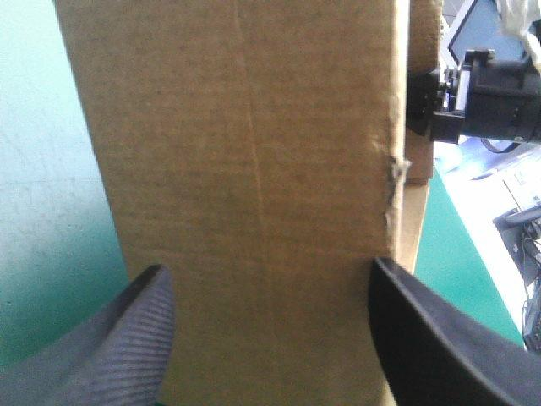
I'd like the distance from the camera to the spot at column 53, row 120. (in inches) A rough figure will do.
15 inches, roughly.
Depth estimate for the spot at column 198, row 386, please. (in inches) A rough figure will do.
I'd say 6 inches.
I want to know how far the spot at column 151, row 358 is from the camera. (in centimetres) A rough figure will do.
Maybe 10 centimetres.
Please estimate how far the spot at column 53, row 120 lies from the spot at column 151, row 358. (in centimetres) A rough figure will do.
I get 35 centimetres.
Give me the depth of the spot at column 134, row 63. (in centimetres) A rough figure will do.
Around 12 centimetres.
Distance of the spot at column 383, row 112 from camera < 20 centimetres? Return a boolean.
true
